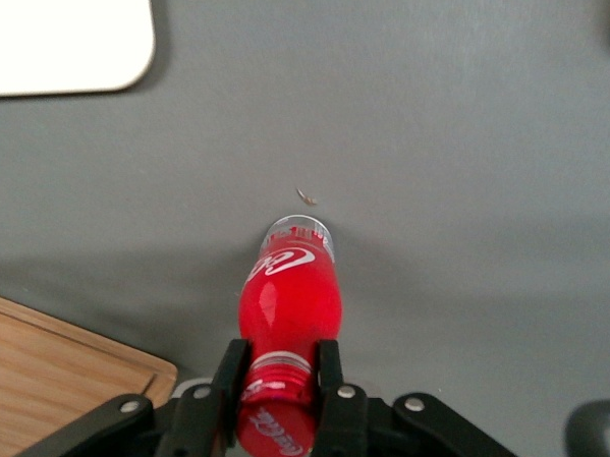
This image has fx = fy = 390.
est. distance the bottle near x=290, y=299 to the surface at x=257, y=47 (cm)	19
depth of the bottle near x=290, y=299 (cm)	17
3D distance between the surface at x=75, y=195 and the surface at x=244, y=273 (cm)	14
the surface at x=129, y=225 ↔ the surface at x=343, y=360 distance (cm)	21
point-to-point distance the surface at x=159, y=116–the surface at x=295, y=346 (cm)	21
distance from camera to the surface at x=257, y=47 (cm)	27
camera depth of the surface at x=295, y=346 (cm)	15
